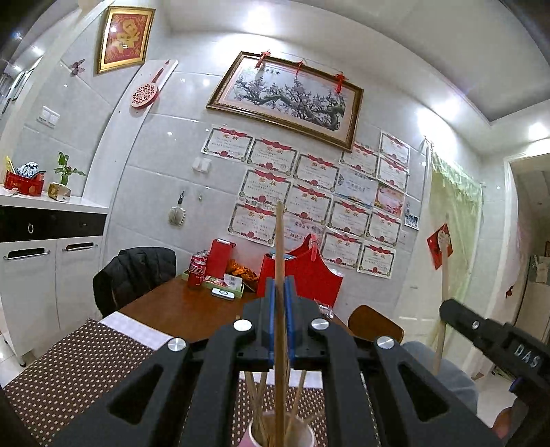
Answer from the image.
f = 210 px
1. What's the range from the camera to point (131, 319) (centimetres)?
Approx. 40.4cm.
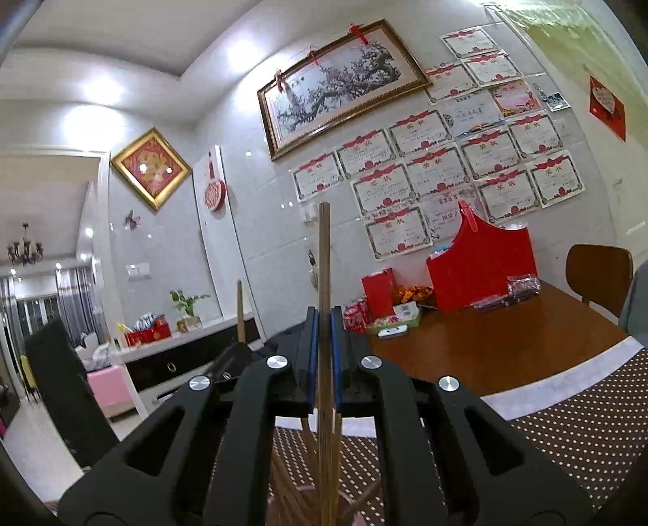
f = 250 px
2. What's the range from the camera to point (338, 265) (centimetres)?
Approx. 121.6cm.
